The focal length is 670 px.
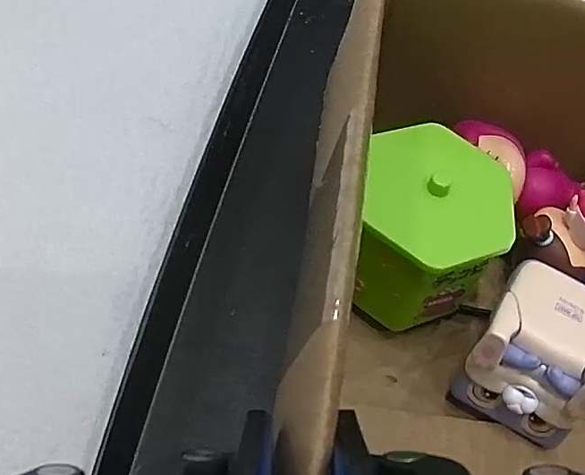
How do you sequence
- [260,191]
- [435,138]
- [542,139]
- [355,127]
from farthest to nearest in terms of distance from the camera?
[260,191]
[542,139]
[435,138]
[355,127]

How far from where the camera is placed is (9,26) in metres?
0.291

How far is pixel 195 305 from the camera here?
0.231 m

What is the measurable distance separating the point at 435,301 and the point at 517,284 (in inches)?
0.98

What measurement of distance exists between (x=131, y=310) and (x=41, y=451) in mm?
59

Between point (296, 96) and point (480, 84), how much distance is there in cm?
8.9

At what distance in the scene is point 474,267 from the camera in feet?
0.587

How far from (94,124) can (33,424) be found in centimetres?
12.4

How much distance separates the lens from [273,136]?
0.870 feet

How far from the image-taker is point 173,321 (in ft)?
0.735

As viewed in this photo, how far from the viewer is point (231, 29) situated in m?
0.294

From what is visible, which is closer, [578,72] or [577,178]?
[578,72]

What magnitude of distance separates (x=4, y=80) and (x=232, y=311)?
0.498 feet

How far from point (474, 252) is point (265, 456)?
0.088 meters

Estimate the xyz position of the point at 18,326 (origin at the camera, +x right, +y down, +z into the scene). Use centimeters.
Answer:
(-9.8, 3.1, 22.4)

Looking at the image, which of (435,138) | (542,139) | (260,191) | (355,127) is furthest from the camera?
(260,191)

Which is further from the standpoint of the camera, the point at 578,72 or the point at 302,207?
the point at 302,207

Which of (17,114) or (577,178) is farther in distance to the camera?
(17,114)

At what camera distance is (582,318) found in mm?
181

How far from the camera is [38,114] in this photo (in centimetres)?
26.7

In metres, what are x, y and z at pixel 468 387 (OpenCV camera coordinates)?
(0.053, 0.045, 0.194)

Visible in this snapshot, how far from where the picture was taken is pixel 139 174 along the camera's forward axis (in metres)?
0.255

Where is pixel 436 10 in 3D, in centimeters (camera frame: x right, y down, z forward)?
(4.3, -6.9, 19.0)
